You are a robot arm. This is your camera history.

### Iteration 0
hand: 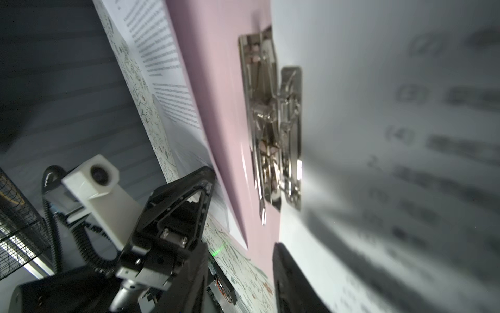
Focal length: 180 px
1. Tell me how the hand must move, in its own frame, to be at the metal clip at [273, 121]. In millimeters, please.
17 to the right / 61 up / 22 forward

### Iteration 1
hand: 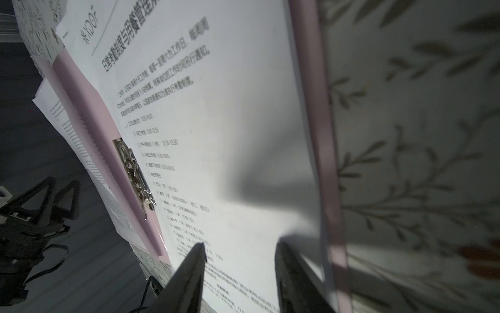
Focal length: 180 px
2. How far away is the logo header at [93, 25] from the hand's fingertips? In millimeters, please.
172
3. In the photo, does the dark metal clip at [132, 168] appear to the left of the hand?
yes
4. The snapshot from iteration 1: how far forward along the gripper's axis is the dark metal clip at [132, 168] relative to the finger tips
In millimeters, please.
113

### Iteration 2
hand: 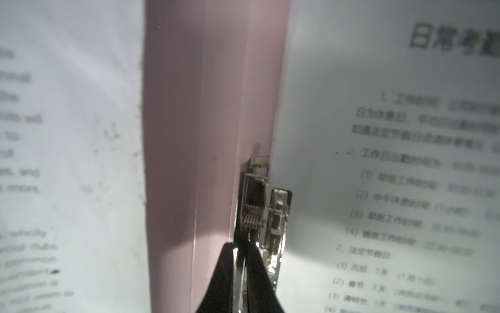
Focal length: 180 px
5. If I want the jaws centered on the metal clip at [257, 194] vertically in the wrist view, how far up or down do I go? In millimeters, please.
27 up
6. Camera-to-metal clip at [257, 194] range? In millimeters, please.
93

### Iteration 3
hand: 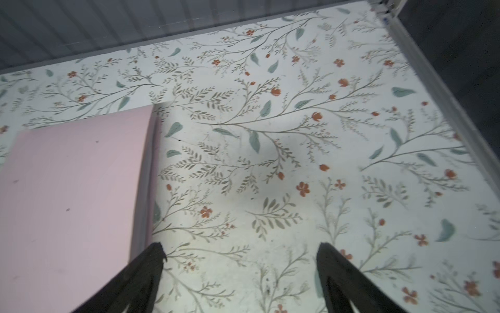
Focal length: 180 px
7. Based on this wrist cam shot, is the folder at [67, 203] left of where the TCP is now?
yes
